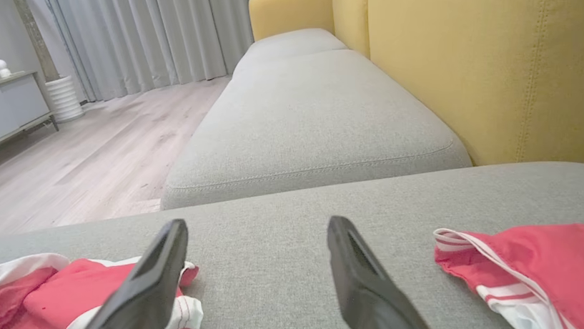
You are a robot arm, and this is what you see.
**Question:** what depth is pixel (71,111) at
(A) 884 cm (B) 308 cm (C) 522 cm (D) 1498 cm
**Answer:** (B)

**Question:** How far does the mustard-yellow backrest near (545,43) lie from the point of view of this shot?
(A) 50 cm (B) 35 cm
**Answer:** (A)

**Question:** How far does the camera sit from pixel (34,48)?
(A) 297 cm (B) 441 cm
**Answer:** (A)

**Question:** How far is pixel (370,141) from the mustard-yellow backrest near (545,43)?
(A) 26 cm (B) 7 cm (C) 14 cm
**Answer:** (A)

